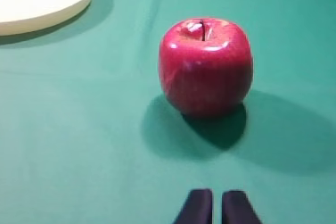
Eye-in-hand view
1. Can you tell whether the apple at 205,65 is broader than 40 millimeters? (Y/N)
Y
2. distance the apple at 205,65 and the yellow plate at 19,28
Roughly is fine.
211 millimeters
